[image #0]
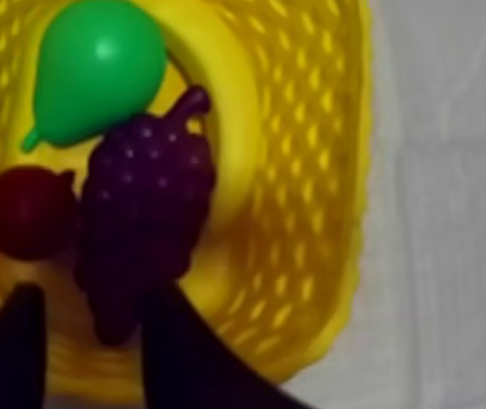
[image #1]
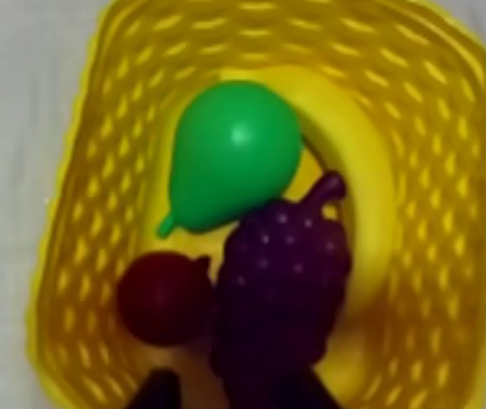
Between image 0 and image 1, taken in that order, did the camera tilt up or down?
Up
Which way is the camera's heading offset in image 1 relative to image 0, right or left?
Left
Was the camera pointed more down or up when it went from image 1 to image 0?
Down
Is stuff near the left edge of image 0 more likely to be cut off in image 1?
No
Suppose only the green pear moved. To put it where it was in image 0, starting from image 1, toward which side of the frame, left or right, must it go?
Left
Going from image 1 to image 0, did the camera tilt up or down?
Down
